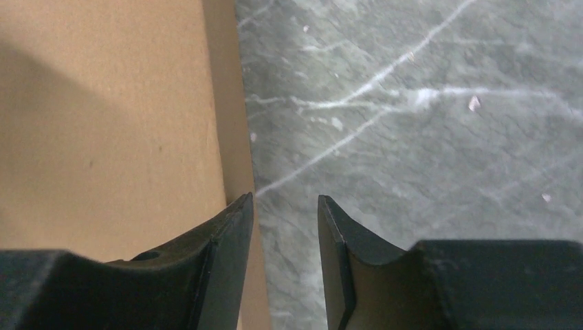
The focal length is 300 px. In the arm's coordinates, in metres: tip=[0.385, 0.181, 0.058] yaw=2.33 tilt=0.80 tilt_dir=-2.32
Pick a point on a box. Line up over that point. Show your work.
Box: pixel (126, 155)
Going straight down, the gripper lands at: (293, 186)
Error right in the image ≈ -0.077 m
Error up in the image ≈ 0.023 m
Image right, in the arm's axes = (cos(yaw), sin(yaw)) = (cos(2.33), sin(2.33)) = (-0.688, 0.725)
Image up, in the arm's axes = (-sin(yaw), cos(yaw)) = (-0.725, -0.688)
Move = error right × image right + error up × image up = -0.077 × (-0.688, 0.725) + 0.023 × (-0.725, -0.688) = (0.036, -0.072) m
Target = tip + move = (0.385, 0.181) + (0.036, -0.072) = (0.421, 0.109) m
Length of the move = √(0.036² + (-0.072)²) = 0.080 m
Lined up to begin with (within 0.02 m)? 0.080 ≥ 0.02, so no
